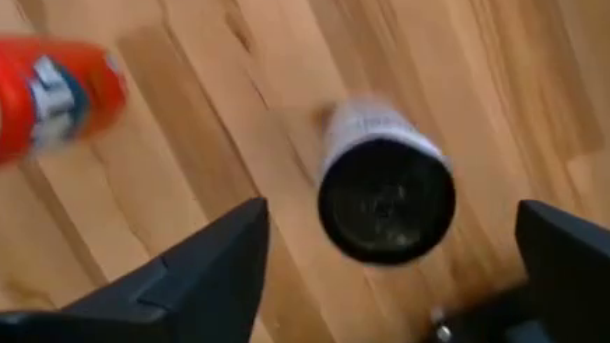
How much more forward travel do the fingers need to be level with the red can at (9, 95) in cm? Number only.
9.7
Relative to the gripper, how far over to the left or right is the red can at (9, 95) in cm? Number only. Count right as positive.
-16.7
